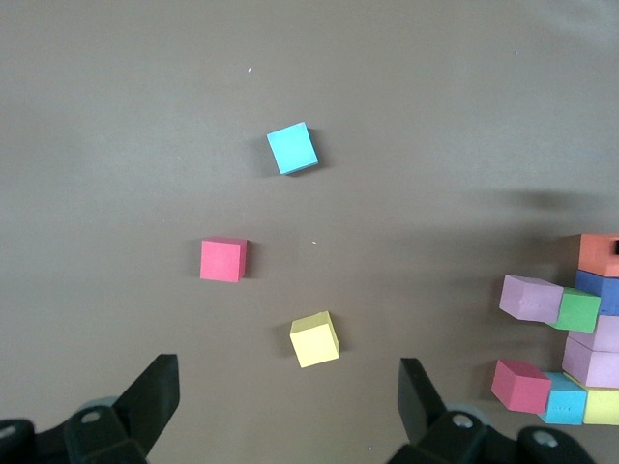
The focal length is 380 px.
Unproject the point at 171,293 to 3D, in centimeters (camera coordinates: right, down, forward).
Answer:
(-24.0, 9.8, 63.7)

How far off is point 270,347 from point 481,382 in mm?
378

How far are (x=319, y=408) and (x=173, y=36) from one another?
66.8 cm

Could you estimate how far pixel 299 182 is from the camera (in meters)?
0.614

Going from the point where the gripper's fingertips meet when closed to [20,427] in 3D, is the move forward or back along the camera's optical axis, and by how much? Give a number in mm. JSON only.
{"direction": "back", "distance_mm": 65}

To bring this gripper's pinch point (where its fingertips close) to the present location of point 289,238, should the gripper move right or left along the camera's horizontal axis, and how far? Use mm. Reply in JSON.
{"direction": "left", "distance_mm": 28}

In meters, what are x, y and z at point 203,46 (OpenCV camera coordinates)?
(-0.172, -0.298, 0.586)

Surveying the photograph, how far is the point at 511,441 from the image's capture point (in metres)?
0.104

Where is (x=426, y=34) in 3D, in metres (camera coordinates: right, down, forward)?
(0.178, -0.318, 0.585)

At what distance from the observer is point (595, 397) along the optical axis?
597 millimetres

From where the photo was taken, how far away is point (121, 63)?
589mm

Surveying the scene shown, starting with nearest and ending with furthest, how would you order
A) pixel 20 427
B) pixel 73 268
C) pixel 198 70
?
pixel 20 427 < pixel 198 70 < pixel 73 268

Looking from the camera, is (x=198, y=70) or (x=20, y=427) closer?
(x=20, y=427)

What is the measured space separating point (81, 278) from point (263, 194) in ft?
1.125

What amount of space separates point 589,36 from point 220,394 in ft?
2.785

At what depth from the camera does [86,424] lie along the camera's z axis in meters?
0.101

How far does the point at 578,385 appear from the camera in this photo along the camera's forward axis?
0.618 m

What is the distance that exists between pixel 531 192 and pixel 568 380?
0.326 meters

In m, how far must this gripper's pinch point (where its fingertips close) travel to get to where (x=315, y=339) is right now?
0.431

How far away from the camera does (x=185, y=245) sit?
626 millimetres

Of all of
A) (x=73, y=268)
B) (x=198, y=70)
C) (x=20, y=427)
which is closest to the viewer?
(x=20, y=427)

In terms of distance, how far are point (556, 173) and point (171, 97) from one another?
639 millimetres

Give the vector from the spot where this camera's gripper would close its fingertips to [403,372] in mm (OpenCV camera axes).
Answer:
(45, -10, -22)

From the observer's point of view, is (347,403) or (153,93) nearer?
(153,93)

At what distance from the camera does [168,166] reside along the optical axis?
610mm

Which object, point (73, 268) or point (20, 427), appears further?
point (73, 268)

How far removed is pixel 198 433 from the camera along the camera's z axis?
0.670 m
